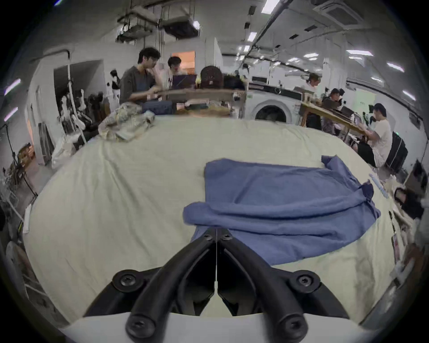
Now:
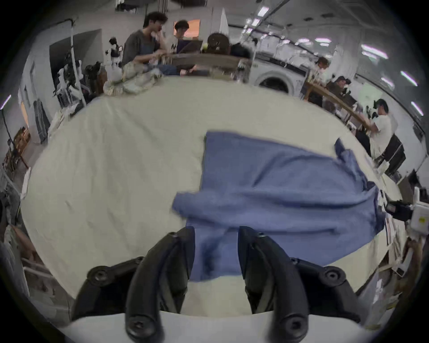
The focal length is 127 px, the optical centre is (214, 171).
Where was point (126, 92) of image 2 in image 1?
[119, 138]
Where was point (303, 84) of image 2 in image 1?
[300, 108]
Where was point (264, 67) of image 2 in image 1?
[259, 97]
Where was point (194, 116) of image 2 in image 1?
[183, 179]
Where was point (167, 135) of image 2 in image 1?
[154, 208]
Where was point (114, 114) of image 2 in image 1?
[105, 168]
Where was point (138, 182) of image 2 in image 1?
[129, 264]
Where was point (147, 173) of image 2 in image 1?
[136, 256]
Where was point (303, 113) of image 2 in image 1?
[304, 148]
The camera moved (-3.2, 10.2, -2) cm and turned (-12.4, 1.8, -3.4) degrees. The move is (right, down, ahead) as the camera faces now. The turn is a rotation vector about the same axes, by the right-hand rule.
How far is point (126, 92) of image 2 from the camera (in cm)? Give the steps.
Match in image 1: (119, 138)
Lens distortion: too large to triangulate
Estimated depth ≈ 45.2 cm
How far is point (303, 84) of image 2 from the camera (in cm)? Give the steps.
Match in image 1: (300, 108)
Lens distortion: too large to triangulate
Estimated depth ≈ 91.5 cm
